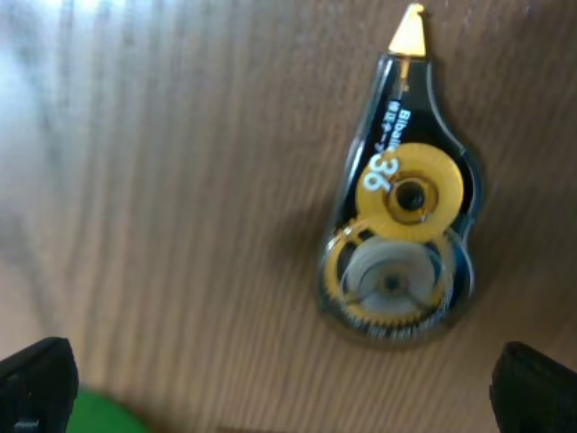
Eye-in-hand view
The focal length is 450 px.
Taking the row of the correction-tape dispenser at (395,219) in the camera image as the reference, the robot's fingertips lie below it.
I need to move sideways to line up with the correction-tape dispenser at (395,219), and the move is 3 cm to the right.
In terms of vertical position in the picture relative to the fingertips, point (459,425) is further down.
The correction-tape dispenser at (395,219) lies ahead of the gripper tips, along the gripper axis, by 5 cm.
